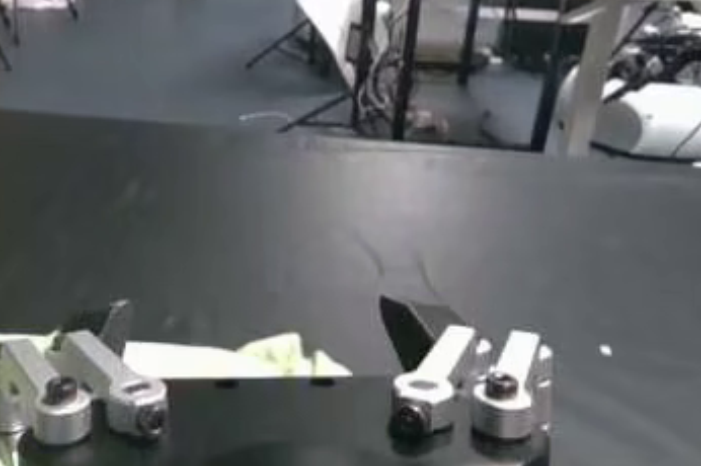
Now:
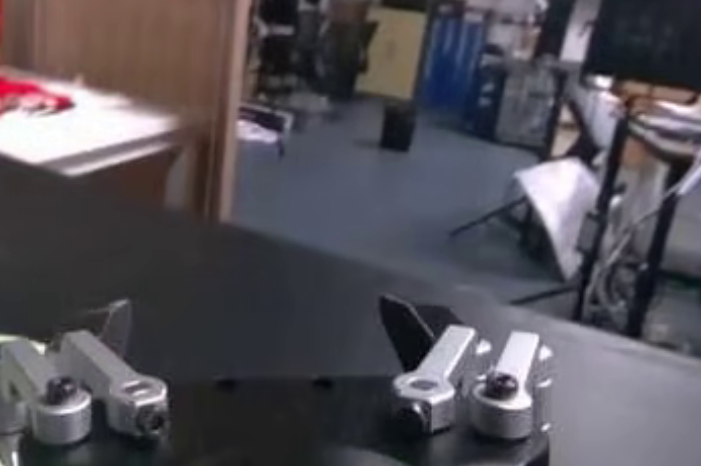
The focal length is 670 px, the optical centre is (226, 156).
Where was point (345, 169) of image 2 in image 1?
[141, 21]
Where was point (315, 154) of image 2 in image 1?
[109, 13]
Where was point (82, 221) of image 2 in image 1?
out of view
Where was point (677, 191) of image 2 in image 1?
out of view
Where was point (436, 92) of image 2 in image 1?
out of view
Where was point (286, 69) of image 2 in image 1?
out of view
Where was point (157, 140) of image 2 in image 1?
out of view
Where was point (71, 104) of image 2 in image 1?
out of view
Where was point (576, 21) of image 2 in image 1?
out of view
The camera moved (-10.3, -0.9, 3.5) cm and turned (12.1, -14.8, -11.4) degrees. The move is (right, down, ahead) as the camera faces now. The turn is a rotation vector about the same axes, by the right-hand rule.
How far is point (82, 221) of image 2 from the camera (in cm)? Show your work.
In image 1: out of view, so can't triangulate
Estimated depth ~ 64.8 cm
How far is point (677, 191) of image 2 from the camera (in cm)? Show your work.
In image 1: out of view, so can't triangulate
Estimated depth ~ 184.2 cm
